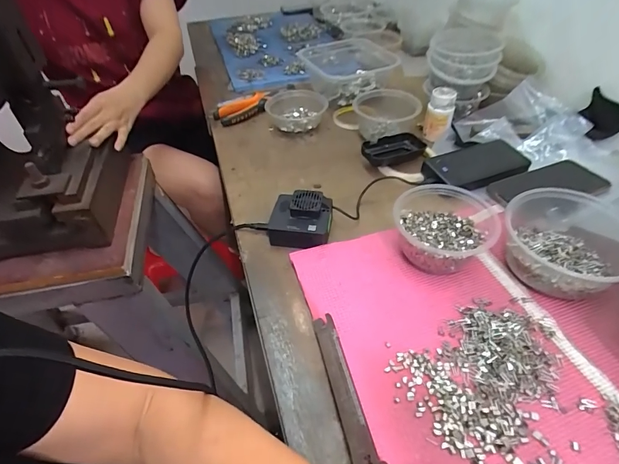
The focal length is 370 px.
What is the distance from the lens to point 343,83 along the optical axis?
0.716m

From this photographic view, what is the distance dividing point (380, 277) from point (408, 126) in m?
0.354

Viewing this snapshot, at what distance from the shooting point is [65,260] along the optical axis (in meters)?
0.534

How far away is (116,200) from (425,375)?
1.782 ft

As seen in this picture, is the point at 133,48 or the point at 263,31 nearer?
the point at 133,48

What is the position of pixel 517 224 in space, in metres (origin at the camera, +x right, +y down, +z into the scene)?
(0.265, -0.010, 0.471)

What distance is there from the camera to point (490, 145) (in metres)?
0.580

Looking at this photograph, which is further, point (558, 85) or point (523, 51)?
point (523, 51)

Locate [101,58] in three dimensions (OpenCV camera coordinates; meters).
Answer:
(-0.456, -0.379, 0.812)

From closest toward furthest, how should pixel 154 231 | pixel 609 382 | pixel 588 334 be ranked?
pixel 609 382 → pixel 588 334 → pixel 154 231

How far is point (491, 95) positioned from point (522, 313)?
435 millimetres

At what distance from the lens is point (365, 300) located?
1.364ft

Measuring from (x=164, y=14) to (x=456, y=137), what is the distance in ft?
2.150

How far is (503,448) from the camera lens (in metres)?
0.308

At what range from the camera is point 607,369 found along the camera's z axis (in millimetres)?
356

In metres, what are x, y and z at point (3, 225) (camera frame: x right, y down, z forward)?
(-0.411, -0.009, 0.498)

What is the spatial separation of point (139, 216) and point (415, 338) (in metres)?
0.507

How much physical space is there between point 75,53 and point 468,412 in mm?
949

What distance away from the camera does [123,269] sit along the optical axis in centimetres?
53.2

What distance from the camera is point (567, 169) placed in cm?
56.1

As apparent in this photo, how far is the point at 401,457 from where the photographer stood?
309mm

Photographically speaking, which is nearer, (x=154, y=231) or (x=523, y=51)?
(x=523, y=51)

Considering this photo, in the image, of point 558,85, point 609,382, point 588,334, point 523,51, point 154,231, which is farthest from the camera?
point 154,231
